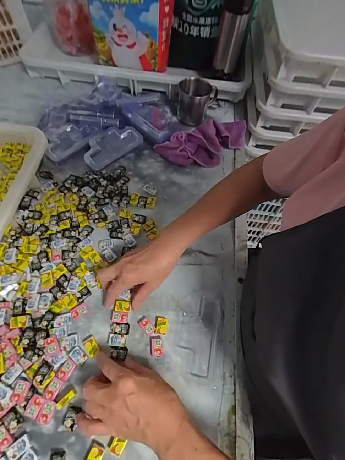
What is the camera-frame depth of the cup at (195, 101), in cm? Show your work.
Opposite edges: (195, 77), (195, 126)
Actual span across the line of sight ≈ 12.8 cm
Span in pixels = 126 - 77 = 49 px
Focal length ≈ 240 px
Depth = focal length × actual span / span in pixels = 240 × 12.8 / 49 = 62.7 cm
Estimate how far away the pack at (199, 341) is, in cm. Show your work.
Opposite edges: (205, 296), (191, 375)
Actual span across the line of sight ≈ 13.1 cm
Span in pixels = √((205 - 191)² + (375 - 296)²) = 80 px
Depth = focal length × actual span / span in pixels = 240 × 13.1 / 80 = 39.3 cm
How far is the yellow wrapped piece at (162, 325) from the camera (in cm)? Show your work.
Opposite edges: (161, 316), (161, 335)
Actual span across the line of sight ≈ 3.0 cm
Span in pixels = 335 - 316 = 19 px
Depth = focal length × actual span / span in pixels = 240 × 3.0 / 19 = 37.9 cm
